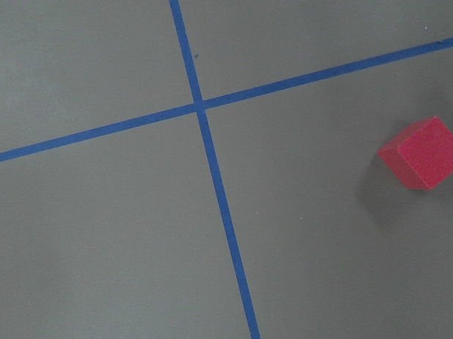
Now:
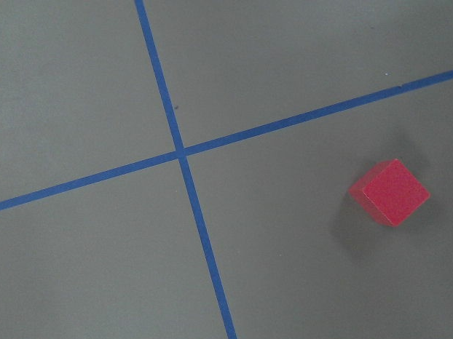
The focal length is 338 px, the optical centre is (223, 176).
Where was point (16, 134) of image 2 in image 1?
[22, 79]
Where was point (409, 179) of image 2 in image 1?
[449, 138]
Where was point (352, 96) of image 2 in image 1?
[387, 50]
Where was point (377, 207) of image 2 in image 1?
[413, 167]
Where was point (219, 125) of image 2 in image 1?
[242, 77]
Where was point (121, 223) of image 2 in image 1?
[134, 179]
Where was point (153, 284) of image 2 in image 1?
[165, 244]
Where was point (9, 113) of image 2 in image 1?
[16, 56]
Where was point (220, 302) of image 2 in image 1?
[235, 265]
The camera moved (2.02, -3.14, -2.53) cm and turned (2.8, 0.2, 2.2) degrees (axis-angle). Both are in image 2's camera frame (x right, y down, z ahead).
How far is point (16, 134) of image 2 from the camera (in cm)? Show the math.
Match in image 1: (22, 79)
Lens distortion: small
Corrected for the turn = (22, 79) rotated by (-2.8, -0.2, -2.2) degrees = (20, 104)
Shift in y = 104 - 134 = -30 px
Pixels from centre = 104 - 176 = -72 px
Depth = (focal length · move down - pixels from centre · move ahead) / shift = (338 · (-3.14) - (-72) · (-2.53)) / (-30) = (-1061.32 - 182.16) / (-30) = -1243.48 / (-30) = 41.4 cm
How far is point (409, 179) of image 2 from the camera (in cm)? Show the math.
Match in image 1: (449, 138)
Lens distortion: small
Corrected for the turn = (449, 138) rotated by (-2.8, -0.2, -2.2) degrees = (445, 146)
Shift in x = 445 - 409 = 36 px
Pixels from centre = 445 - 223 = 222 px
Depth = (focal length · move right - pixels from centre · move ahead) / shift = (338 · 2.02 - 222 · (-2.53)) / 36 = (682.76 - (-561.66)) / 36 = 1244.42 / 36 = 34.6 cm
